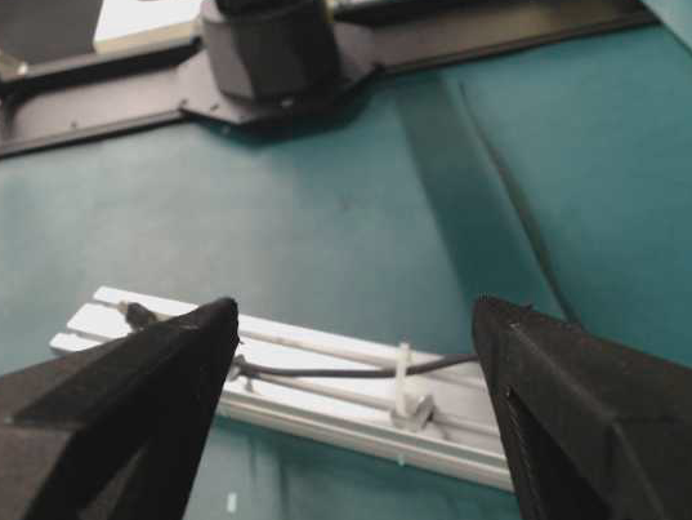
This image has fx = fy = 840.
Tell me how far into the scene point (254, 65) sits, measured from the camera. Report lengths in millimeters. 799 mm.
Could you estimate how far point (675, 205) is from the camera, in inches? 23.2 in.
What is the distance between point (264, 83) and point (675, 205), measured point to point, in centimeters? 40.1 cm.
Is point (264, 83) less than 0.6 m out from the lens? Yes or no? No.
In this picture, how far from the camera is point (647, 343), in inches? 19.5 in.
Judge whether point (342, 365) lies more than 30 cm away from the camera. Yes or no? Yes.
